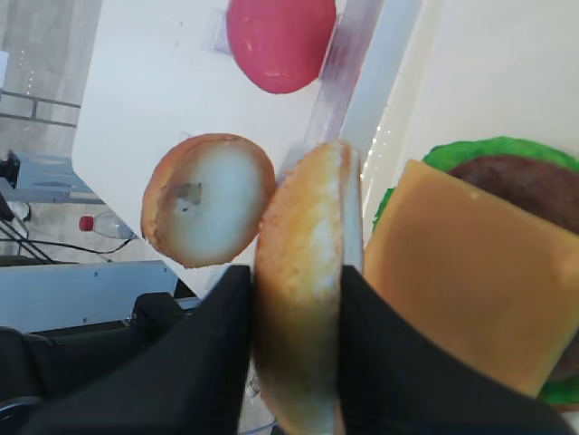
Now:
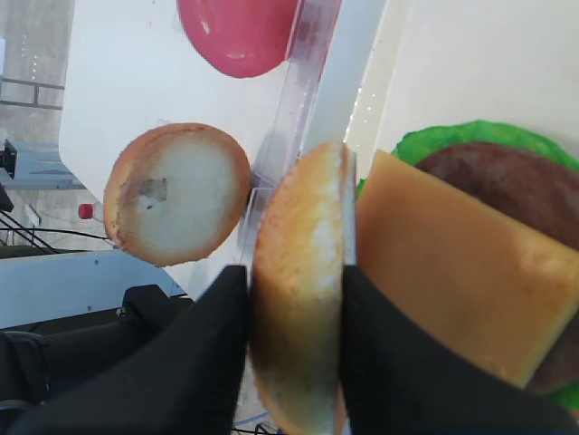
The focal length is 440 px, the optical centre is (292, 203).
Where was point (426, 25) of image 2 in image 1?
[450, 53]
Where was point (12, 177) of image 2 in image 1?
[13, 187]
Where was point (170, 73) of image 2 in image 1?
[195, 89]
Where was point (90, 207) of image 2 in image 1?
[91, 219]
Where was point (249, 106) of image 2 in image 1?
[274, 121]
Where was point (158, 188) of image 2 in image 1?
[194, 192]
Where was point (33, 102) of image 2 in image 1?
[32, 116]
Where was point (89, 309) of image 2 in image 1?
[84, 321]
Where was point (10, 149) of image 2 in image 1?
[13, 159]
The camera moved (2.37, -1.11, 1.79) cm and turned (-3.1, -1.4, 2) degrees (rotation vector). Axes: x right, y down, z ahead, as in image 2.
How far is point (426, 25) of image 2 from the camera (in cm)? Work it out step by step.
In image 1: (450, 53)
Lens distortion: small
Corrected for the turn = (450, 53) rotated by (3.1, 1.4, -2) degrees = (460, 19)
Parallax in x = 460 - 426 = 34 px
Pixels from centre = 460 - 292 = 168 px
Depth = (focal length * move right - pixels from centre * move ahead) / parallax = (440 * 2.37 - 168 * 1.79) / 34 = (1042.8 - 300.72) / 34 = 742.08 / 34 = 21.8 cm
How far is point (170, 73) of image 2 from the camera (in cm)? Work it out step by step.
In image 1: (195, 89)
Lens distortion: small
Corrected for the turn = (195, 89) rotated by (3.1, 1.4, -2) degrees = (200, 67)
Parallax in x = 200 - 170 = 30 px
Pixels from centre = 200 - 292 = -92 px
Depth = (focal length * move right - pixels from centre * move ahead) / parallax = (440 * 2.37 - (-92) * 1.79) / 30 = (1042.8 - (-164.68)) / 30 = 1207.48 / 30 = 40.2 cm
